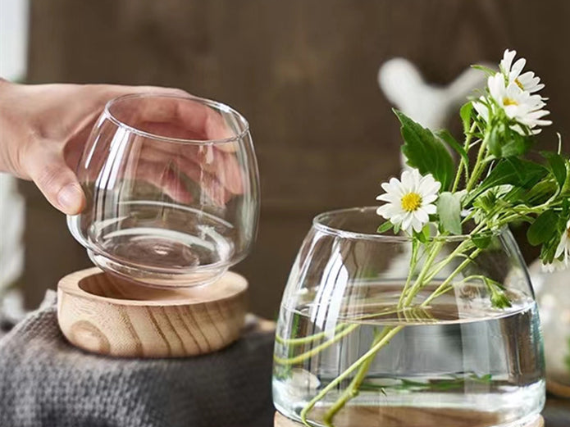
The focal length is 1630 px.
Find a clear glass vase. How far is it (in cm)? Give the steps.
Pixel: (406, 333)
Endpoints: (280, 316), (541, 353)
Apparent span = √((541 - 280)² + (353 - 316)²) = 264 px
True span ≈ 13.6 cm
Depth = focal length · true span / apparent span = 1630 · 13.6 / 264 = 84.0 cm
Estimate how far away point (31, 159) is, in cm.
91.6
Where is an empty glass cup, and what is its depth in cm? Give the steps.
Pixel: (168, 190)
Endpoints: (157, 285), (180, 97)
Apparent span = √((180 - 157)² + (285 - 97)²) = 189 px
True span ≈ 10.3 cm
Depth = focal length · true span / apparent span = 1630 · 10.3 / 189 = 88.8 cm
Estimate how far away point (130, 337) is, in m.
0.913
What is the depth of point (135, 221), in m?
0.880
